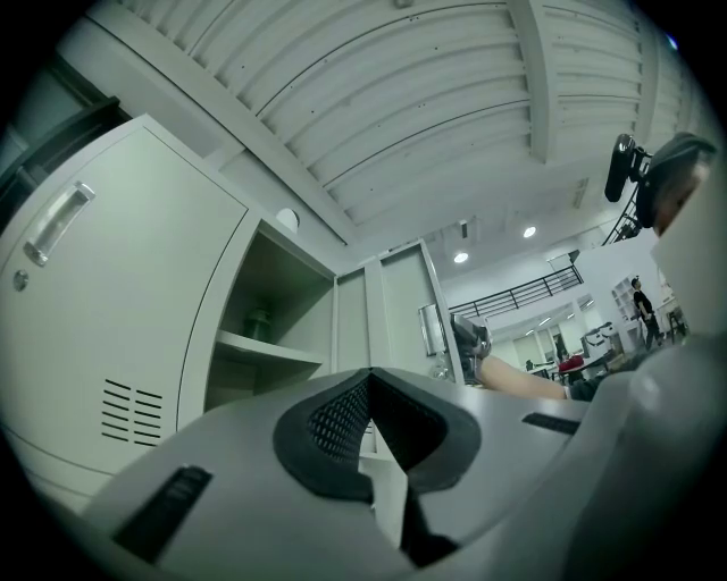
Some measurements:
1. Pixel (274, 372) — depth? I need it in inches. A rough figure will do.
Looks like 18 in.
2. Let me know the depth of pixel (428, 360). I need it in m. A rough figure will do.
About 0.28 m from the camera.
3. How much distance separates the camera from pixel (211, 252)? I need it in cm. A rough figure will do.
20 cm, roughly.
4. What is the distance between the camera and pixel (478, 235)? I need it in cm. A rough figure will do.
Its depth is about 487 cm.
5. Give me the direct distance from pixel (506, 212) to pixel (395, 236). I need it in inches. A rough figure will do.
About 202 in.
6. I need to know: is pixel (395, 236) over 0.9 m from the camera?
Yes.
